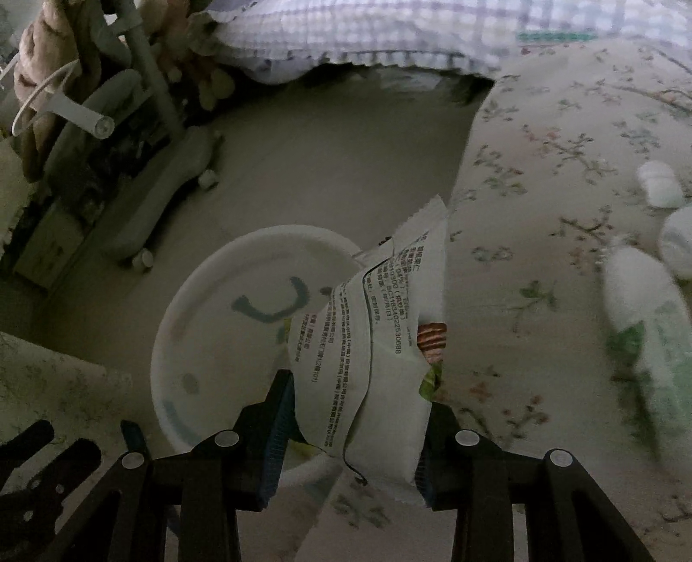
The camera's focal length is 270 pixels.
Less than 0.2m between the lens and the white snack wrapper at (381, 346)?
yep
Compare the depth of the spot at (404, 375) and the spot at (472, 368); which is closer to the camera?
the spot at (404, 375)
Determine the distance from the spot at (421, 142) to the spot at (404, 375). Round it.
approx. 0.74m
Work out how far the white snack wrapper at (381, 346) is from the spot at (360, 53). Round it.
approx. 0.62m
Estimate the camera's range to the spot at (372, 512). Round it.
approx. 0.11m
